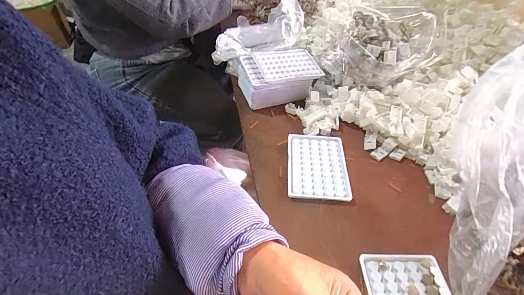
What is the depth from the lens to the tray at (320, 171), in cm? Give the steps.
Edge pixels: (320, 135), (320, 199)
Real size parallel to the image plane ≈ 10.5 cm
Size in the image = 199 - 135 = 64 px
Focal length ≈ 260 px
Distance = focal length × real size / size in the image = 260 × 10.5 / 64 = 42.7 cm
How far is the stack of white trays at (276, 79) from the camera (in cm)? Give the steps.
Edge pixels: (238, 84), (319, 66)
Real size parallel to the image plane ≈ 17.6 cm
Size in the image = √((319 - 238)² + (84 - 66)²) = 83 px
Distance = focal length × real size / size in the image = 260 × 17.6 / 83 = 55.1 cm
